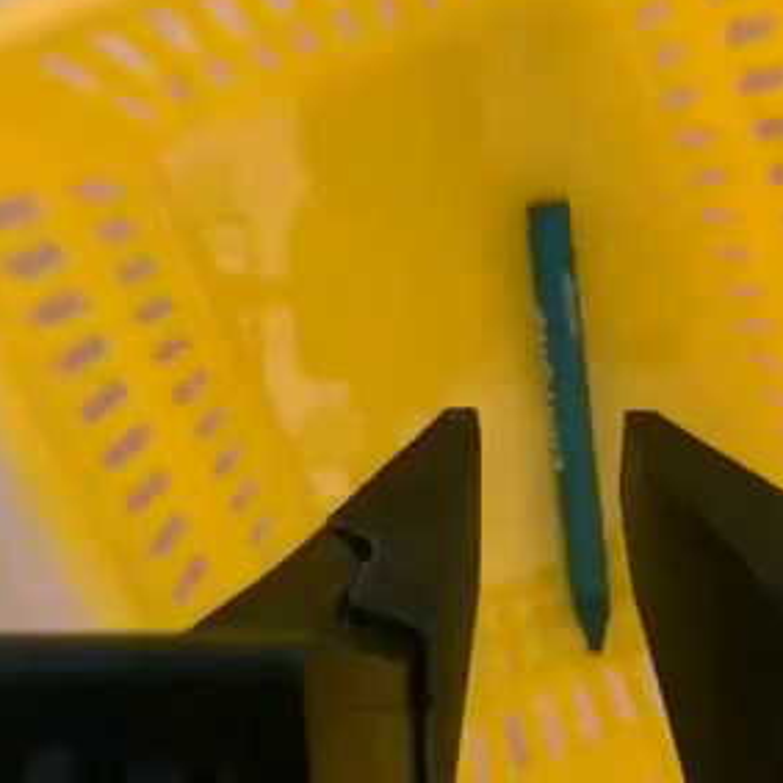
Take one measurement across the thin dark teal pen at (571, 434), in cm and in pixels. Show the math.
Real span ≈ 8.5 cm
Opposite edges: (544, 200), (597, 647)
Span in pixels = √((597 - 544)² + (647 - 200)²) = 450 px
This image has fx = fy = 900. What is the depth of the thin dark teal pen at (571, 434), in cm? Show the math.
Depth = focal length × real span / span in pixels = 900 × 8.5 / 450 = 17.0 cm
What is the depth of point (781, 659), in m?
0.065
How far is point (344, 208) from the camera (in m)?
0.158
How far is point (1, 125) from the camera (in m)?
0.113
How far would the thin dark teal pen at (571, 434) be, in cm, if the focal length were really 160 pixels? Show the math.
Depth = focal length × real span / span in pixels = 160 × 8.5 / 450 = 3.0 cm
